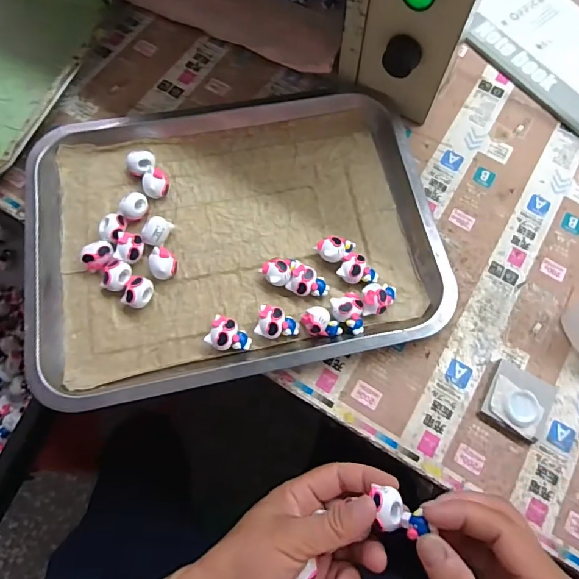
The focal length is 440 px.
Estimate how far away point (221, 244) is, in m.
0.382
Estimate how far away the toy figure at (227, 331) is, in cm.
35.7
